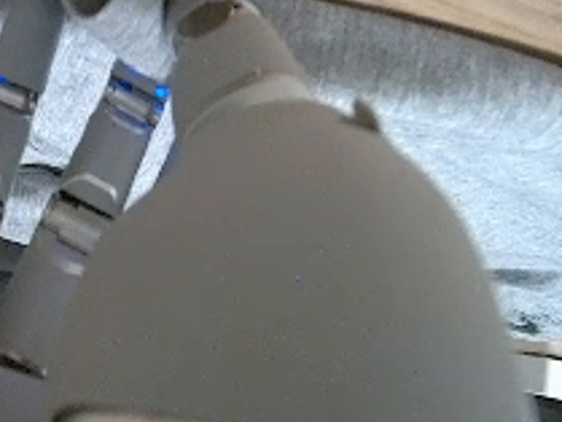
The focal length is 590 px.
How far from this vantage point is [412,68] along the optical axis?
15.4cm

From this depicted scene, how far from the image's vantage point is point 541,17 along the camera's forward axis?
15.3 cm

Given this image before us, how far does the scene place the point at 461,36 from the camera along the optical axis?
15.5cm

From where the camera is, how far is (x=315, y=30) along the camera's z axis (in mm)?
144
